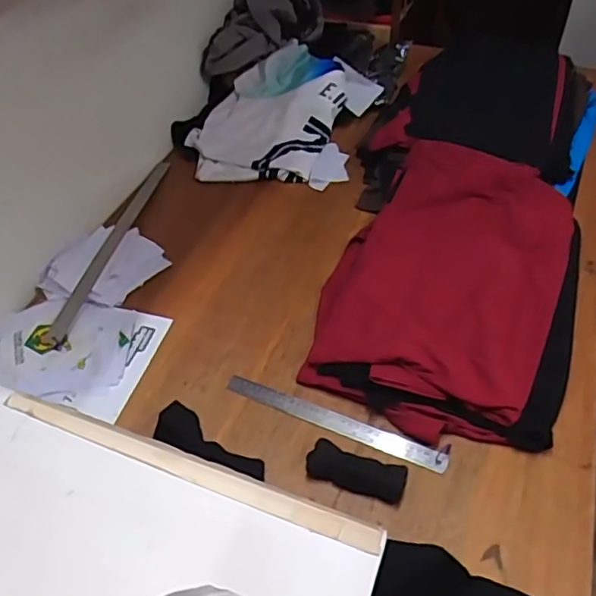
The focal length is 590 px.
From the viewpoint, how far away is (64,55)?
1126mm

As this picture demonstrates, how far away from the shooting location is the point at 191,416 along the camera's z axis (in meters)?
0.81

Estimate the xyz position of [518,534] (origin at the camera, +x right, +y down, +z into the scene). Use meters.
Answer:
(0.269, 0.288, 0.717)

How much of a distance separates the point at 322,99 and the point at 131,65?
1.335ft

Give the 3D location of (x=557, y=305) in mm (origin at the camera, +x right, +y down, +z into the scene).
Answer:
(423, 13, 959)

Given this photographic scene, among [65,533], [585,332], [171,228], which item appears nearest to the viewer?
[65,533]

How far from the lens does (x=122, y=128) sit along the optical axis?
1.25 metres

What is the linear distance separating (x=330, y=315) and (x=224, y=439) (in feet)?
0.85

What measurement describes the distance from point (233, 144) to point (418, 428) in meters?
0.74

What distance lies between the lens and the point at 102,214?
129.4cm

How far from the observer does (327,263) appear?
1.05 metres

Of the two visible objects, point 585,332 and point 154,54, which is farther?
point 154,54

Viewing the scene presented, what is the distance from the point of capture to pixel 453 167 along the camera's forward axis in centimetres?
106.7

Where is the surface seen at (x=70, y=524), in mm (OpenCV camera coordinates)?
(-217, 216, 561)

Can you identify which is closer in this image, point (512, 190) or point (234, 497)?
point (234, 497)

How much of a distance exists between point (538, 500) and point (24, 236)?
1.10 m

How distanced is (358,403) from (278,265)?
325 mm

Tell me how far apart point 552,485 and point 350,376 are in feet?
0.96

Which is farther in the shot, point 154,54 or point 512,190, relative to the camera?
point 154,54

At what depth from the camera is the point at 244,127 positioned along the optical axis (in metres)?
1.28

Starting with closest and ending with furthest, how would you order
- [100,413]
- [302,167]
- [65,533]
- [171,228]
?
[65,533] < [100,413] < [171,228] < [302,167]

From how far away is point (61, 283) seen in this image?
0.98 m

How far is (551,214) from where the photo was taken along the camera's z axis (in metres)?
1.05
